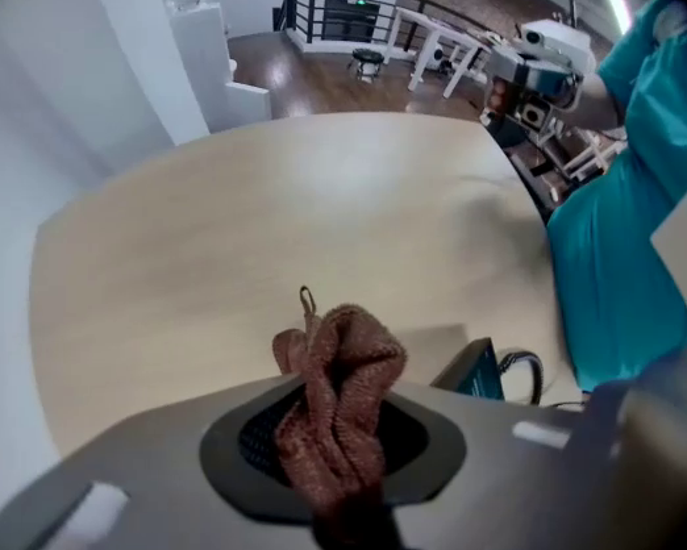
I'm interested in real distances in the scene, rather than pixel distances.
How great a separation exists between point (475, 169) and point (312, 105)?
1.517 metres

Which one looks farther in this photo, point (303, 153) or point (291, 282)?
point (303, 153)

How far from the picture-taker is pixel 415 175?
0.882 ft

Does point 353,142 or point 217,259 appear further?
point 353,142

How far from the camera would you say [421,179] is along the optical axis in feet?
0.885

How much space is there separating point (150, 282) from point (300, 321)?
7.16 inches

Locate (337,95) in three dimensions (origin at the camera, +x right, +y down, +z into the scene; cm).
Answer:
(-1.2, -148.3, 132.1)

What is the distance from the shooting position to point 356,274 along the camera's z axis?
21.9cm

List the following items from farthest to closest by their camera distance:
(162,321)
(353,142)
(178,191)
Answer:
(353,142) → (178,191) → (162,321)

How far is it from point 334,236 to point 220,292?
0.460ft

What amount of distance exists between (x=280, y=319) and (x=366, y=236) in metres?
0.134

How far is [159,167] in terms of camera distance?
0.197 metres

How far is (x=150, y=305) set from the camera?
0.161 meters

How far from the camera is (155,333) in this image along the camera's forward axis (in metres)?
0.157

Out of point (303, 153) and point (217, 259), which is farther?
point (303, 153)

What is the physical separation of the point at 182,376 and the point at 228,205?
7.89 inches

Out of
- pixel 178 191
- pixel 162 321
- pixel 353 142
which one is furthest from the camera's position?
pixel 353 142

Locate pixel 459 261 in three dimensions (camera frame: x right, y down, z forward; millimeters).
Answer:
(157, -19, 253)

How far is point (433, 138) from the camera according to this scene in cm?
29.8

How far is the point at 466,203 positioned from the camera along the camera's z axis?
0.910 ft

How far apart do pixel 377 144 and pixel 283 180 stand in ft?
0.505

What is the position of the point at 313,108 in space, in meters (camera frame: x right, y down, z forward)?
(-0.193, -1.258, 1.234)

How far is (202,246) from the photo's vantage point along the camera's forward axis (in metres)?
0.190
